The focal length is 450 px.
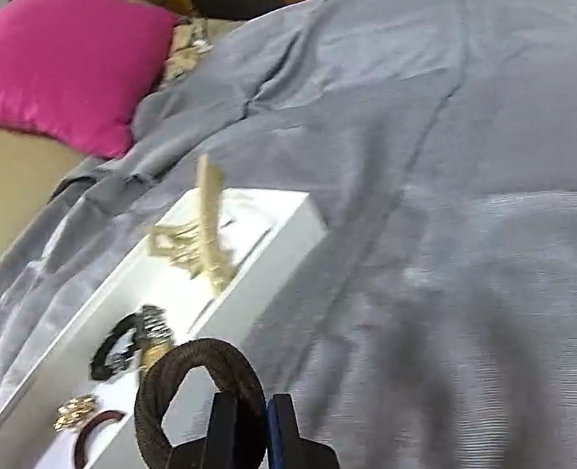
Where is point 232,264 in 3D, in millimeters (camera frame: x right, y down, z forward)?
(-40, 22, 315)

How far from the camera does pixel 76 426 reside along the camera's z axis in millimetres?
266

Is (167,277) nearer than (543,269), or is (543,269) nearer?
(543,269)

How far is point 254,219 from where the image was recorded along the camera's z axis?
33.6 cm

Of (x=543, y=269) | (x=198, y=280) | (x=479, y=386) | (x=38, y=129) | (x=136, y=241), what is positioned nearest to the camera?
(x=479, y=386)

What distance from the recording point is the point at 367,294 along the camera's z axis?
0.259m

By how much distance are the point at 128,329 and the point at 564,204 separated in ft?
1.064

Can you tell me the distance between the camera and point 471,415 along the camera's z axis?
16.9 centimetres

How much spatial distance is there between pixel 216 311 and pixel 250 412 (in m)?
0.119

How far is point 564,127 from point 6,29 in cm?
78.2

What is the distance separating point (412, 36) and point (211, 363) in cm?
52.8

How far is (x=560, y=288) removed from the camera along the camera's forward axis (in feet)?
0.654

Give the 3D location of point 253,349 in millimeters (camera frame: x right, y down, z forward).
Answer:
(-19, 64, 241)

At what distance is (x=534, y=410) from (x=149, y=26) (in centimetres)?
80.6

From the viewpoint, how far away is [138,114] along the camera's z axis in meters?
0.641

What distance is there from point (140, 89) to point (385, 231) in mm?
537

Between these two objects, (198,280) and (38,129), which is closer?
(198,280)

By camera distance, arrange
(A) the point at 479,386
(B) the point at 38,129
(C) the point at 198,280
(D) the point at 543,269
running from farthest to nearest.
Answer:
1. (B) the point at 38,129
2. (C) the point at 198,280
3. (D) the point at 543,269
4. (A) the point at 479,386

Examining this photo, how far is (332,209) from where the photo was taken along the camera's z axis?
315mm

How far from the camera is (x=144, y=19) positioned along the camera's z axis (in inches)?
28.43

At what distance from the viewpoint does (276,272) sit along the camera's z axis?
0.870ft

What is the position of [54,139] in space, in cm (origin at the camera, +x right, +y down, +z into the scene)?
(-37.7, -16.5, 64.6)

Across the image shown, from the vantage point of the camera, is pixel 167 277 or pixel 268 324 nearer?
pixel 268 324
